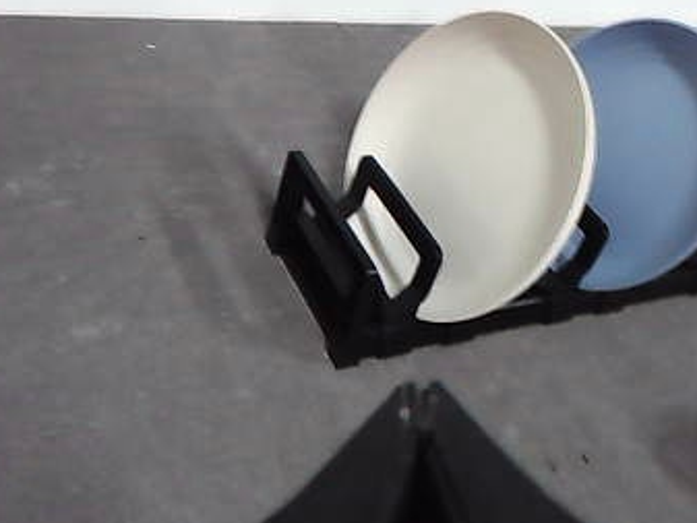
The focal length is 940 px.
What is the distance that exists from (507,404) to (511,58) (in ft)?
0.719

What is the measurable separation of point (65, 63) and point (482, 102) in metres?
0.345

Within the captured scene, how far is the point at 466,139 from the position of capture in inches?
24.39

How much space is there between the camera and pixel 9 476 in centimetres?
46.9

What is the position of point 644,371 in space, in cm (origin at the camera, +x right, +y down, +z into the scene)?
(20.4, 7.6, 63.9)

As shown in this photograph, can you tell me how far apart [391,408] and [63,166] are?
1.890 feet

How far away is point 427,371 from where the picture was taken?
0.591 metres

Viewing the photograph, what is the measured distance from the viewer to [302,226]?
605 mm

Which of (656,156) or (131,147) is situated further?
(131,147)

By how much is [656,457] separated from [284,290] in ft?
0.846

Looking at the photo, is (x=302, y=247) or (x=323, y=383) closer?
(x=323, y=383)

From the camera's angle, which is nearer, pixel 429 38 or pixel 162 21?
pixel 429 38

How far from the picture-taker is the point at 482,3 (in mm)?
996

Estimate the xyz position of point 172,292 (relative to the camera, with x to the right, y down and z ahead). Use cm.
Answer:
(-10.7, 1.9, 58.8)

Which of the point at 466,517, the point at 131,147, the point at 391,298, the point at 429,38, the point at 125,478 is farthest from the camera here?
the point at 131,147

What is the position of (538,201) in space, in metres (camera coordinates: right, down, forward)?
(0.115, -0.036, 0.560)

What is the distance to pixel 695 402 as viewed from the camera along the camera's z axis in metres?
0.626

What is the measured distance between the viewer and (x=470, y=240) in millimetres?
596

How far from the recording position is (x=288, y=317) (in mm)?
597

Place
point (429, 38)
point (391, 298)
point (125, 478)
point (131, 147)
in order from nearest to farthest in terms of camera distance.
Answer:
1. point (125, 478)
2. point (391, 298)
3. point (429, 38)
4. point (131, 147)

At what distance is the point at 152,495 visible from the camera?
0.480 meters

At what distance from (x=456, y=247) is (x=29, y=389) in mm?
263

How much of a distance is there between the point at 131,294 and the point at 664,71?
39.5cm
